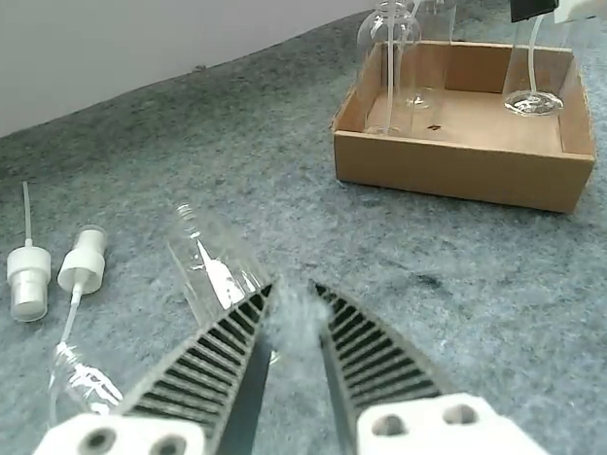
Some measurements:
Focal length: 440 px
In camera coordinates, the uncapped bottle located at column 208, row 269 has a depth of twenty-six centimetres.
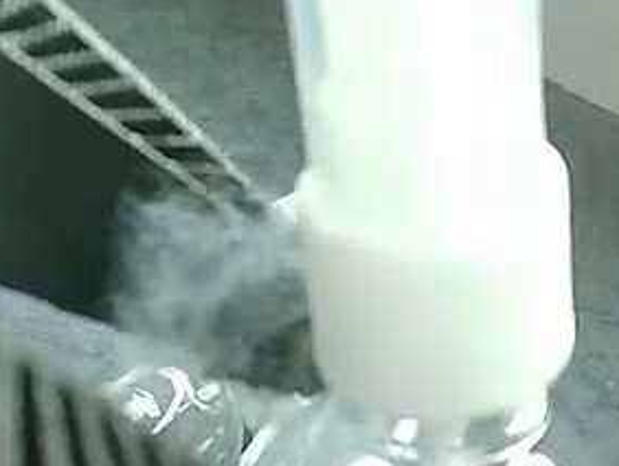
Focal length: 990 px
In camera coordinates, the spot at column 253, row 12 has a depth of forty-seven centimetres.
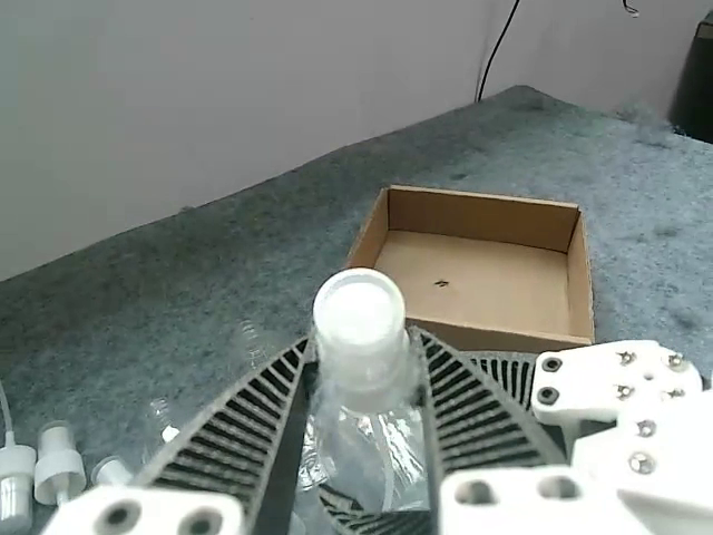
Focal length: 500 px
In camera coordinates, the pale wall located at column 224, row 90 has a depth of forty-eight centimetres.
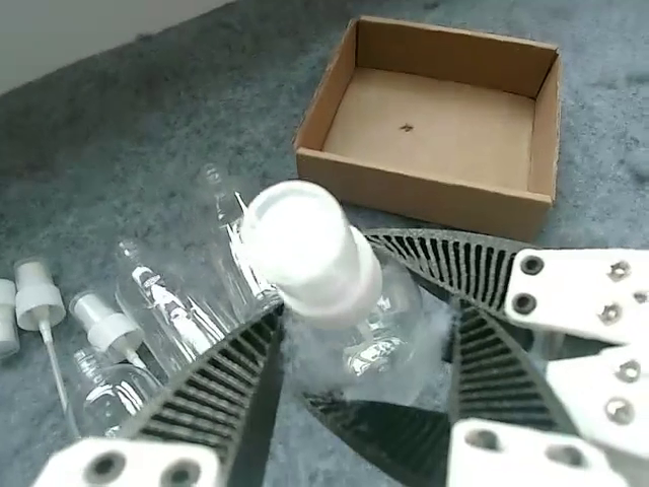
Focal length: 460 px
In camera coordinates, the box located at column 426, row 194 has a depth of twenty-eight centimetres.
